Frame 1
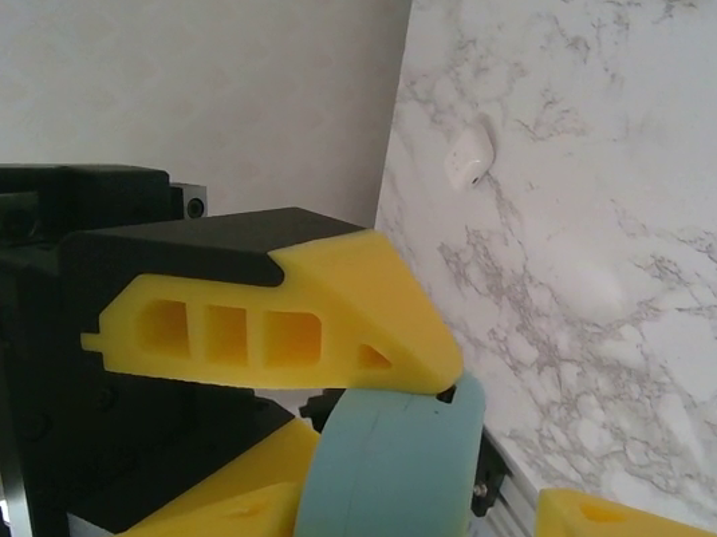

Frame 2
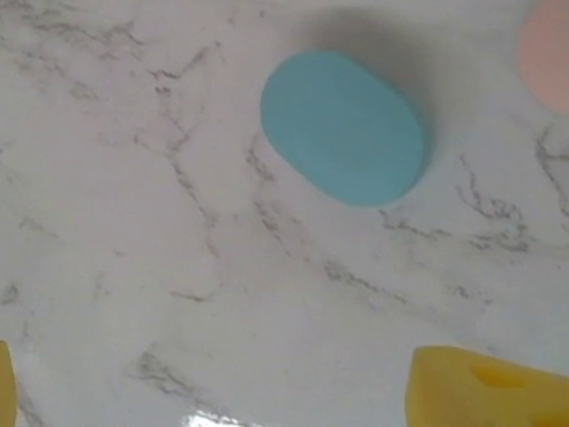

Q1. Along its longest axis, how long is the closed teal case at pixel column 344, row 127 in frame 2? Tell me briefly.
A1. I make the closed teal case at pixel column 344, row 127 in frame 2 about 6.0 centimeters.

